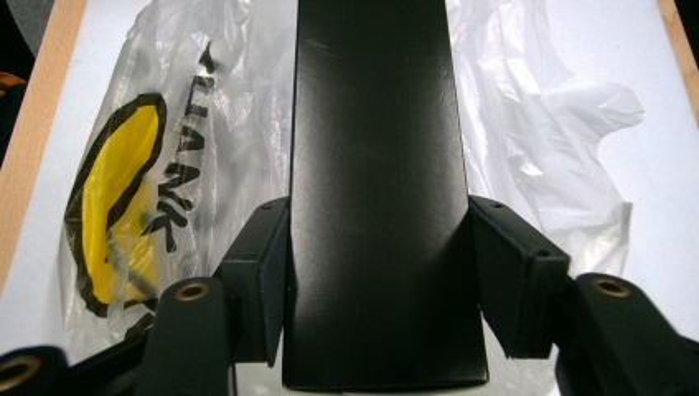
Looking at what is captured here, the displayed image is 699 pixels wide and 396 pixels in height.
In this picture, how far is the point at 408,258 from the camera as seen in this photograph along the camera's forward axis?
0.088 meters

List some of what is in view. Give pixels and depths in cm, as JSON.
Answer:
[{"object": "bag", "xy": [155, 165], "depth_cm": 18.6}, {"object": "box", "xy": [375, 165], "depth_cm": 9.5}]

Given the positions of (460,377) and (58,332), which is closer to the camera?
(460,377)

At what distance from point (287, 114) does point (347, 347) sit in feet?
0.553

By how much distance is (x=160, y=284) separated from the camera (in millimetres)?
172

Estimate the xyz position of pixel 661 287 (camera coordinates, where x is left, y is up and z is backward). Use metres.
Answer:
(-0.239, -0.069, -0.271)

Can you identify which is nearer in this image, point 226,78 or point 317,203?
point 317,203

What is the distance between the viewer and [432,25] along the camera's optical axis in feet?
0.391

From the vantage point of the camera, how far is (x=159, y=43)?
0.191 m

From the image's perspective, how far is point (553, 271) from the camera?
68 mm

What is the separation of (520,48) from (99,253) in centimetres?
28.8

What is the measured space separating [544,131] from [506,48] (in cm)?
7.3

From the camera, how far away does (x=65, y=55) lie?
22.9cm

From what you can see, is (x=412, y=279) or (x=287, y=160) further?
(x=287, y=160)

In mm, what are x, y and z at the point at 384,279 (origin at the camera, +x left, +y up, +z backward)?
(-9, -20, -86)

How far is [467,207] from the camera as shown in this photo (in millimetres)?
93

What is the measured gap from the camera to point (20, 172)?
0.662ft
